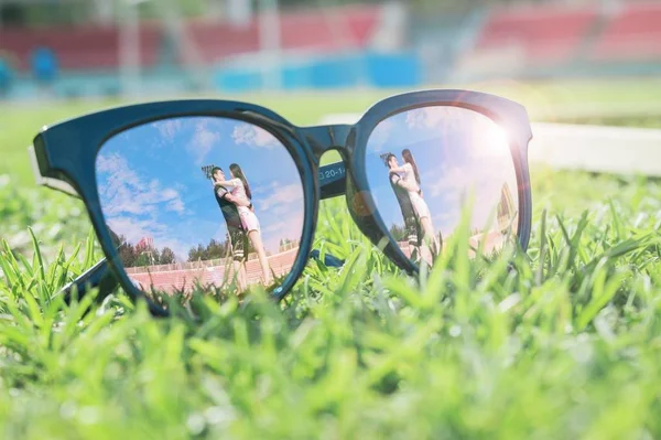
Input: camera to the nose bridge of sunglasses at (328, 139) distance pls
Answer in a sentence.
Output: The camera depth at the nose bridge of sunglasses at (328, 139) is 37.4 cm.
Input: How far does the black sunglasses frame at (304, 148) lie from the point of view of this shot? Answer in a sentence.
Output: From the look of it, the black sunglasses frame at (304, 148) is 37.3 cm from the camera.
Input: Distance of the sunglasses at (277, 188) from the lens? Answer in a sentence.
Output: The distance from the camera to the sunglasses at (277, 188) comes out to 36.9 cm.
Input: What distance separates the spot at (422, 203) from the camera? Answer in a sentence.
Output: The z-distance from the camera to the spot at (422, 203) is 38.2 cm.
Input: Give me the direct distance from the mirrored lens at (202, 205) to the spot at (422, 203). Answer in a sentence.
Output: The distance from the mirrored lens at (202, 205) to the spot at (422, 203) is 6.6 cm.
Input: Tell me how far into the scene the spot at (129, 237) sits, measured from the camera. Answer in a sentence.
Output: The spot at (129, 237) has a depth from the camera of 34.9 cm.
Input: If you measured straight from the nose bridge of sunglasses at (328, 139) to the black sunglasses frame at (304, 148) with a ruler, what would you get? Answer in a sentence.
Output: The actual distance between the nose bridge of sunglasses at (328, 139) and the black sunglasses frame at (304, 148) is close to 0.7 cm.
Input: Give me the depth of the mirrored lens at (202, 205). Answer in a sentence.
Output: The camera is separated from the mirrored lens at (202, 205) by 36.0 cm.
